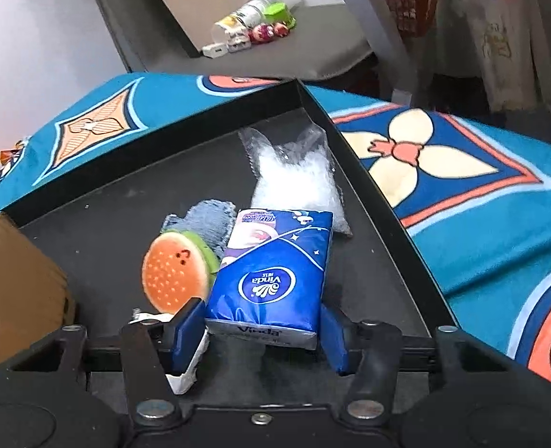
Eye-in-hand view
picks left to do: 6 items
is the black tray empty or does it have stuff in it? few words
Has several items in it

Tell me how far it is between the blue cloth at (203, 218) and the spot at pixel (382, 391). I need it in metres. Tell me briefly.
0.204 m or so.

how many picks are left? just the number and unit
6 items

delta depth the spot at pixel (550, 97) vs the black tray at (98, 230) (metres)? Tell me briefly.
0.146 m, approximately.

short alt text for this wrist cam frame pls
Gripper over items in a black tray

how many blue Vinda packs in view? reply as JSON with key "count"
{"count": 1}

